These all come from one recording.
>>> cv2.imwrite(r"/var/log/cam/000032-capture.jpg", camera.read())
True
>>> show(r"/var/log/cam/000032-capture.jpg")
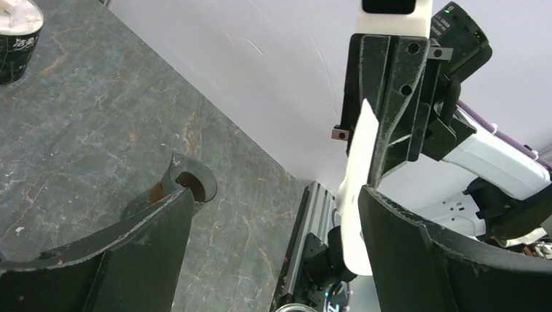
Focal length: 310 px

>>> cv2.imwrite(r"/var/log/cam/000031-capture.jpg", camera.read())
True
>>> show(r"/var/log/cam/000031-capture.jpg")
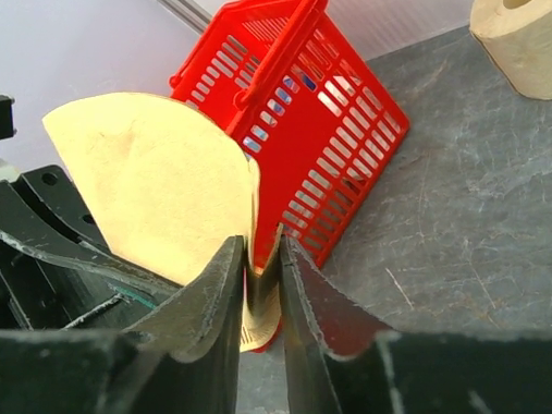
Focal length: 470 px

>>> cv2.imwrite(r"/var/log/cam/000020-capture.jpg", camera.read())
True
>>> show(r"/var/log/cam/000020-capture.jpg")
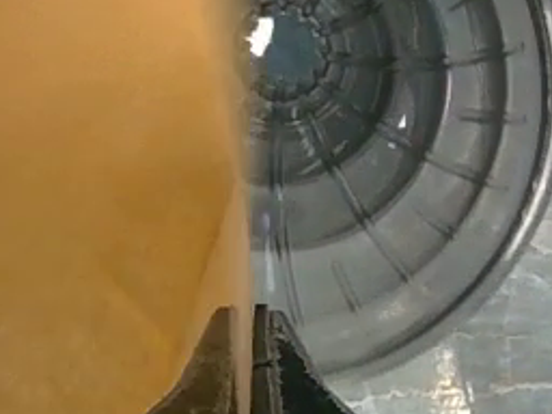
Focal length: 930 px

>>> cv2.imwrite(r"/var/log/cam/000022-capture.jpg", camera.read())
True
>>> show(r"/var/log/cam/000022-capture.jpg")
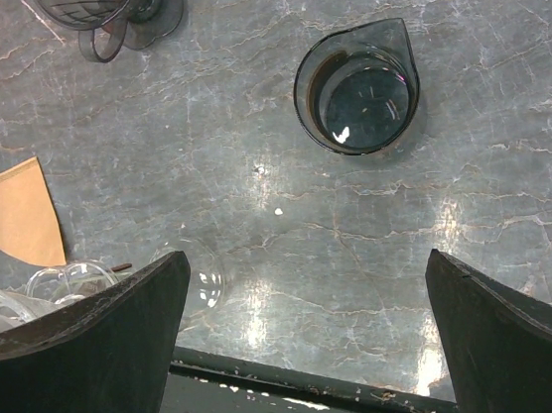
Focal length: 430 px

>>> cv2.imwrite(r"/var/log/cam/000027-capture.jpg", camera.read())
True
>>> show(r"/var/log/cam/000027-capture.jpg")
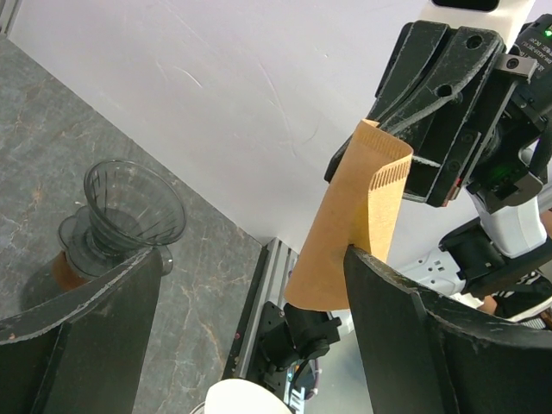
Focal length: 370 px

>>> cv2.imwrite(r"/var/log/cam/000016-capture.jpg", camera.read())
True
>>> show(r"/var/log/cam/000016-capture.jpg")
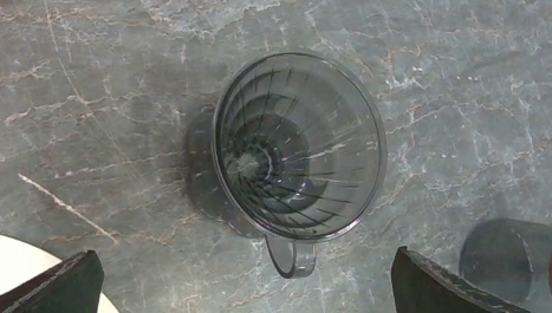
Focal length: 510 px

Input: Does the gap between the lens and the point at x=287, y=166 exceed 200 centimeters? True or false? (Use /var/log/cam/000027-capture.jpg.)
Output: false
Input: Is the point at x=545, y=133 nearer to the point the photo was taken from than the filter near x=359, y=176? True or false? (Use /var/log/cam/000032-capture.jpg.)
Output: false
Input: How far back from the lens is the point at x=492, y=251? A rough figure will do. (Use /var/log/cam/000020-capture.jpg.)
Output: Its depth is about 37 centimeters.
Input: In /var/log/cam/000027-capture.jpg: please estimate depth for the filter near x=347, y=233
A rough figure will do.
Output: Close to 15 centimeters.
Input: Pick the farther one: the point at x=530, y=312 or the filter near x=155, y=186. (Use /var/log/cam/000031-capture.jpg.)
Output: Farther: the point at x=530, y=312
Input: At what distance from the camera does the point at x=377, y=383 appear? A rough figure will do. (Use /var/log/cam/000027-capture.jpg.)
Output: Around 11 centimeters.
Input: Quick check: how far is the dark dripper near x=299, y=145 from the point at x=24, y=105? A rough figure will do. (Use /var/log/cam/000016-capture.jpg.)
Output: It comes to 17 centimeters.
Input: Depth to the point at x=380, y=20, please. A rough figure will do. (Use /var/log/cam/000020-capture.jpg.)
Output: It's about 35 centimeters away.
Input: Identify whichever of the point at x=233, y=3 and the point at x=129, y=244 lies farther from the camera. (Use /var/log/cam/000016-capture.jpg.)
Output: The point at x=233, y=3 lies farther out.
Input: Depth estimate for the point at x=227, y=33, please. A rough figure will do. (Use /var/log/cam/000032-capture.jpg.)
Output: 75 centimeters.
